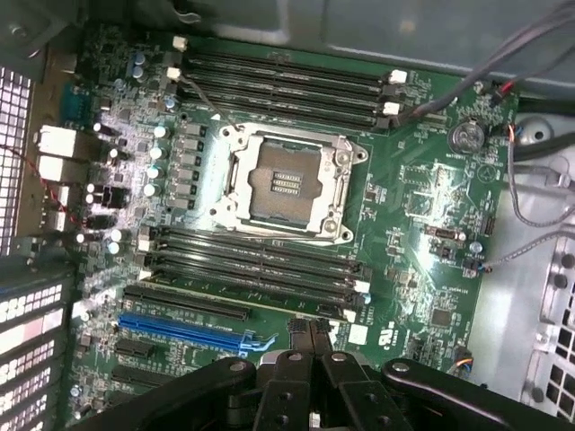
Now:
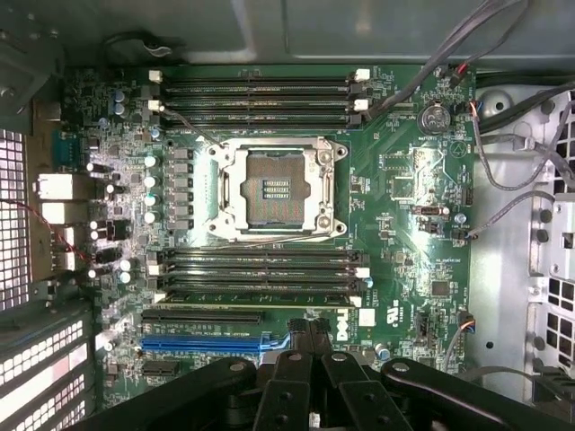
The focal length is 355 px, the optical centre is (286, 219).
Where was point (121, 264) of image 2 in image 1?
[112, 233]
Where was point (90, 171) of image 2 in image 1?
[96, 131]
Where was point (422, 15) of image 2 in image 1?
[475, 20]
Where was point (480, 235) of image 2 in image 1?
[494, 269]
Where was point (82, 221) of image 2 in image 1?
[80, 182]
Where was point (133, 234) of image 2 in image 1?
[130, 205]
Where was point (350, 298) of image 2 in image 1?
[344, 311]
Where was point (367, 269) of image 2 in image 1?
[366, 284]
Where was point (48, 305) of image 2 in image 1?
[30, 263]
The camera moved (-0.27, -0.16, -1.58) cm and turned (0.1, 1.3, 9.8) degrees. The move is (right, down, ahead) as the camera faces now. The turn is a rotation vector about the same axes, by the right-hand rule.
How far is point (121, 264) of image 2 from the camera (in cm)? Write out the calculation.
Same point in image 1: (112, 233)
Lens distortion: small
Corrected for the turn = (112, 233) rotated by (-0.1, -1.3, -9.8) degrees = (107, 264)
Shift in x = 107 - 121 = -14 px
Pixels from centre = 107 - 286 = -179 px
Depth = (focal length × move right - pixels from centre × move ahead) / shift = (355 × (-0.27) - (-179) × (-1.58)) / (-14) = (-95.85 - 282.82) / (-14) = -378.67 / (-14) = 27.0 cm
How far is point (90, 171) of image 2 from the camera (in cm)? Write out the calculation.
Same point in image 1: (96, 131)
Lens distortion: small
Corrected for the turn = (96, 131) rotated by (-0.1, -1.3, -9.8) degrees = (73, 165)
Shift in x = 73 - 90 = -17 px
Pixels from centre = 73 - 286 = -213 px
Depth = (focal length × move right - pixels from centre × move ahead) / shift = (355 × (-0.27) - (-213) × (-1.58)) / (-17) = (-95.85 - 336.54) / (-17) = -432.39 / (-17) = 25.4 cm
